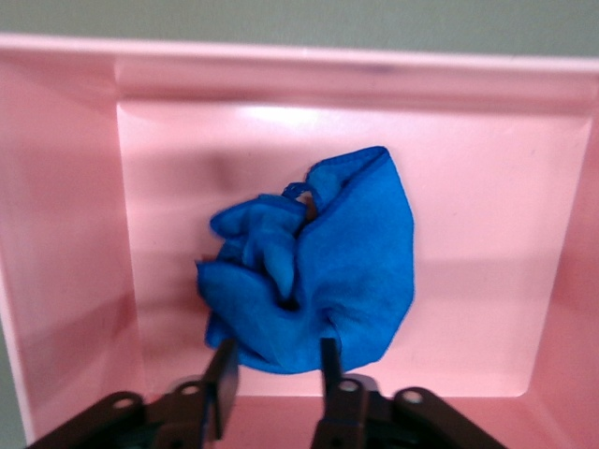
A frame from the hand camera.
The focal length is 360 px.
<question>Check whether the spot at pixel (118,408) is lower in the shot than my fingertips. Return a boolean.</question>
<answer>True</answer>
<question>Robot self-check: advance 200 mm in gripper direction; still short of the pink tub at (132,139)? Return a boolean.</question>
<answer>False</answer>
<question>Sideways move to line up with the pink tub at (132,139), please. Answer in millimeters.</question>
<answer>left: 95</answer>
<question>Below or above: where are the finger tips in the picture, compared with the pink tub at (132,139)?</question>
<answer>Below</answer>
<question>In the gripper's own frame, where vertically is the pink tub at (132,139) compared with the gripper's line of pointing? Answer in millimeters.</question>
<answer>up: 106</answer>
